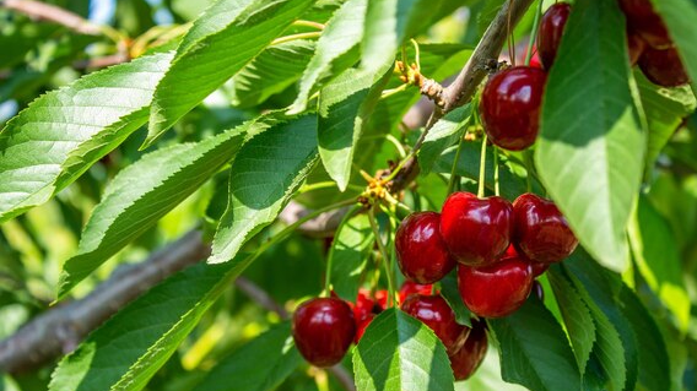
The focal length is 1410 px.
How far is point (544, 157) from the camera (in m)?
0.36
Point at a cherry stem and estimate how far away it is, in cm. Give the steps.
Pixel: (382, 251)
Edges: (369, 208), (393, 293)
Span in the image = √((393 - 369)² + (293 - 208)²) = 88 px
Actual span ≈ 3.0 cm
Distance = focal length · actual span / span in the image = 1410 · 3.0 / 88 = 48.1 cm
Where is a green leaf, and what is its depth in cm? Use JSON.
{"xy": [593, 128], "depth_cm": 36.1}
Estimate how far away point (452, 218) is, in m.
0.44
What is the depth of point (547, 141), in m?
0.36
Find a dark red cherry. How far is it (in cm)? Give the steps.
Pixel: (513, 107)
Edges: (504, 147), (522, 66)
Span in the image = √((522 - 504)² + (147 - 66)²) = 83 px
Actual span ≈ 2.4 cm
Distance = focal length · actual span / span in the image = 1410 · 2.4 / 83 = 40.8 cm
